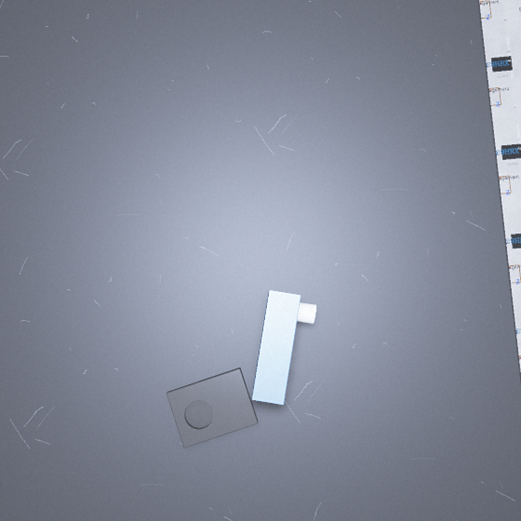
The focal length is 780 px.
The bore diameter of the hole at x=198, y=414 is 2.5 cm.
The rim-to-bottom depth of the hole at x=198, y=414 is 0.8 cm.
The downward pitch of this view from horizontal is 87°.
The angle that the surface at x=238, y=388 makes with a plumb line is 90°.
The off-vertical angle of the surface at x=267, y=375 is 90°.
